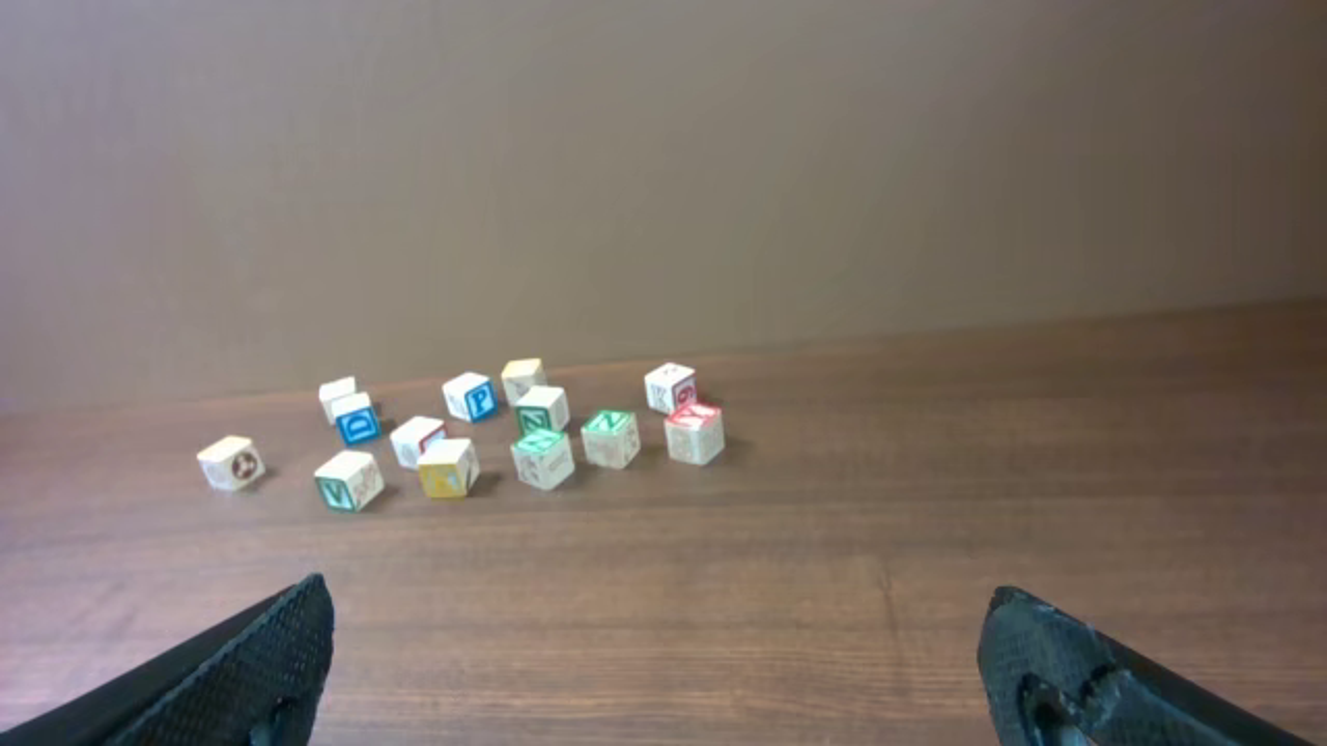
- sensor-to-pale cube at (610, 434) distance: 46.7 cm
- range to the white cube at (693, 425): 46.0 cm
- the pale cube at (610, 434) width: 4.0 cm
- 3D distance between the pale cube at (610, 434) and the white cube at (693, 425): 5.8 cm
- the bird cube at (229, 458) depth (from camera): 51.7 cm
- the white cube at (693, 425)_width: 3.9 cm
